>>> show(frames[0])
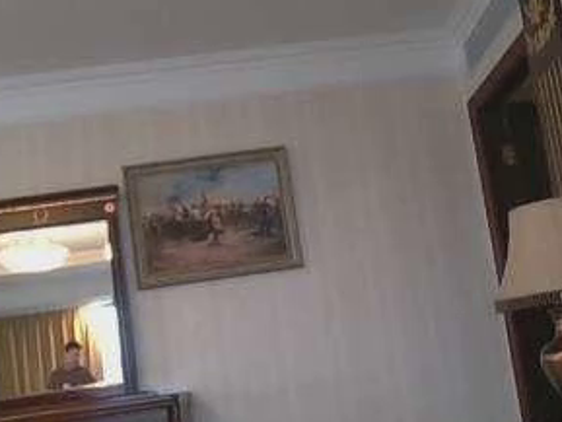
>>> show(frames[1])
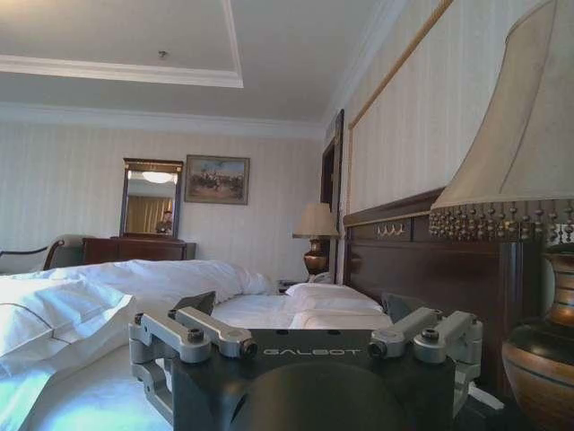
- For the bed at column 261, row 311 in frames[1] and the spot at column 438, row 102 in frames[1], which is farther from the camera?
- the bed at column 261, row 311 in frames[1]
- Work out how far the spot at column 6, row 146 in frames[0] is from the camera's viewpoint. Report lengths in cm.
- 354 centimeters
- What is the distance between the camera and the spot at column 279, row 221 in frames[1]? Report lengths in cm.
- 422 centimeters
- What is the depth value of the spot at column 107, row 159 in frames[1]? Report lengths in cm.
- 417 centimeters
